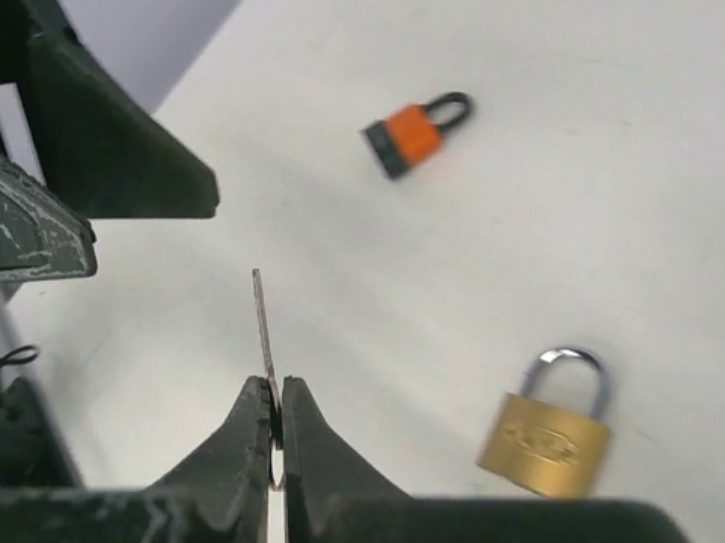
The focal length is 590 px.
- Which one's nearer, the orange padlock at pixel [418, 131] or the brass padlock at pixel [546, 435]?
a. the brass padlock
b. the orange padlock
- a. the brass padlock
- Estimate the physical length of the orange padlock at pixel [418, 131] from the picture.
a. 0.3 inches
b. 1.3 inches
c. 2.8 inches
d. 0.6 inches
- c. 2.8 inches
